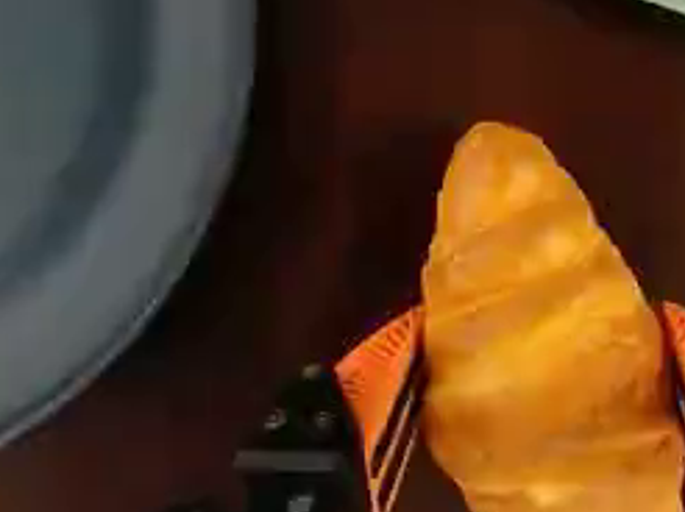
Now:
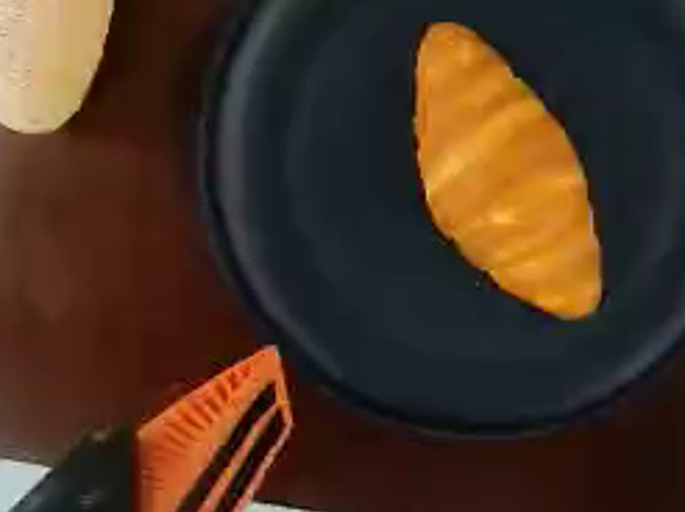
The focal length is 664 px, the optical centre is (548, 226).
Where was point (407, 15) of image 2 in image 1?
out of view
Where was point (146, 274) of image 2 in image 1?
out of view
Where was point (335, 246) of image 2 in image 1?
out of view
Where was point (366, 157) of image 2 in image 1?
out of view
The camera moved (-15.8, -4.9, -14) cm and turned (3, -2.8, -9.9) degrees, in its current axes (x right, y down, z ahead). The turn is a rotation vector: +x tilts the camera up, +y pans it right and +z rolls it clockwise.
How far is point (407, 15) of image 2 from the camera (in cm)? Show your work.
Same point in image 1: out of view, so can't triangulate
Depth by eye ~ 31.2 cm
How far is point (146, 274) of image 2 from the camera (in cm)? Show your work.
Same point in image 1: out of view, so can't triangulate
Depth by eye ~ 30.8 cm
